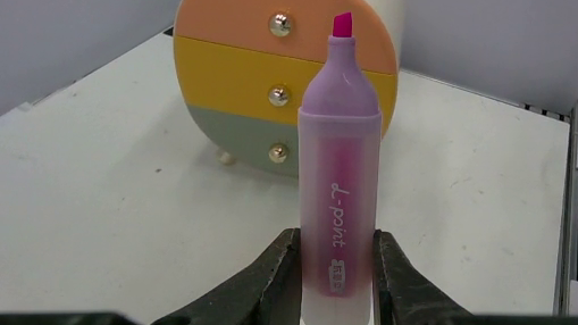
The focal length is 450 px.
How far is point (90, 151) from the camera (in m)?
0.551
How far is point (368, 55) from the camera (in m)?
0.416
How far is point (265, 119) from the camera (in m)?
0.482
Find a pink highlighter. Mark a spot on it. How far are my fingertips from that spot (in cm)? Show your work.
Where the fingertips would meet: at (338, 242), depth ≈ 14.9 cm
Pink highlighter: at (338, 114), depth ≈ 12.0 cm
Forward = object depth - fingertip depth = 12.0 - 14.9 = -2.9 cm
Right of the fingertips ≈ 0.1 cm
Down from the fingertips ≈ -3.8 cm
Straight-line distance = √(forward² + right² + down²) = √((-2.9)² + 0.1² + (-3.8)²) = 4.8 cm
